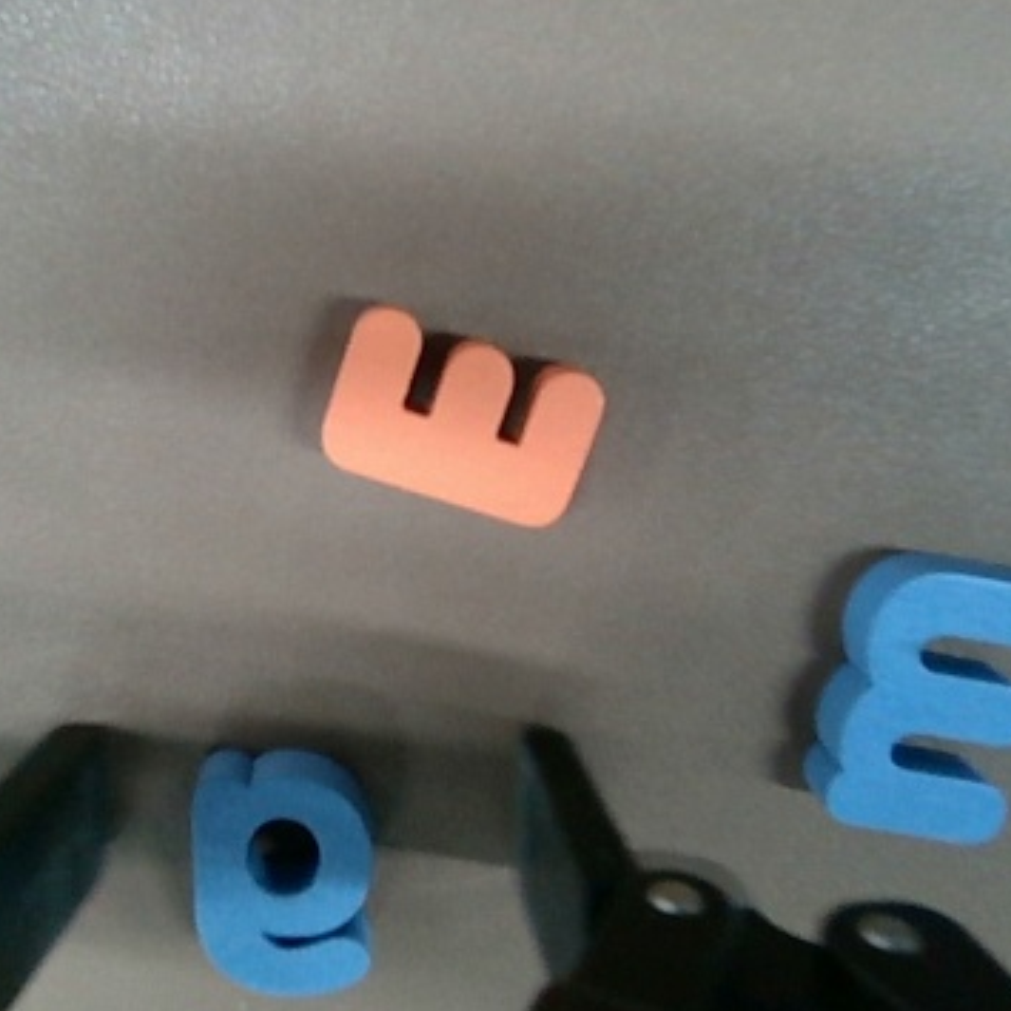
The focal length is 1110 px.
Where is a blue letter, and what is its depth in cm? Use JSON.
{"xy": [929, 696], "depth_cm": 14.2}
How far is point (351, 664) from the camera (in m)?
0.148
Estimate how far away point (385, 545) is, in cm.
14.5
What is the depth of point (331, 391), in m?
0.141
